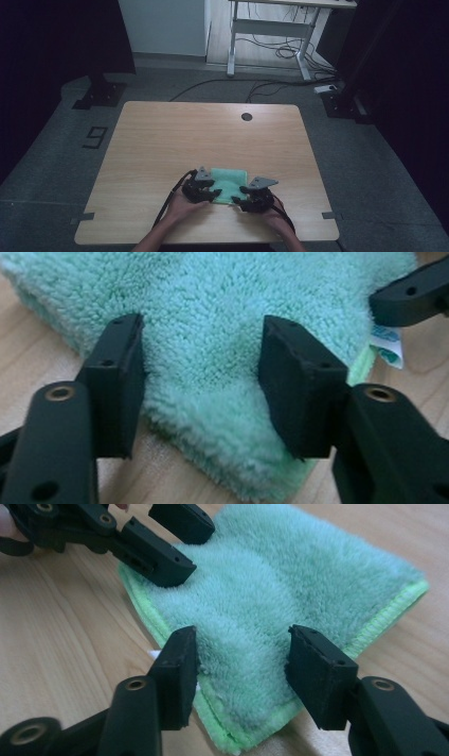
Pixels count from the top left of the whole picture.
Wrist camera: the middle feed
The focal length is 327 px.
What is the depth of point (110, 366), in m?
0.072
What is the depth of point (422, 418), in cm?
6.2
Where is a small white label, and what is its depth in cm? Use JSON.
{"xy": [386, 347], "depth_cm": 11.8}
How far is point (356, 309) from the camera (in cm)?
11.4
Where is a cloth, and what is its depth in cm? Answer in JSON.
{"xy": [216, 263], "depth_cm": 11.1}
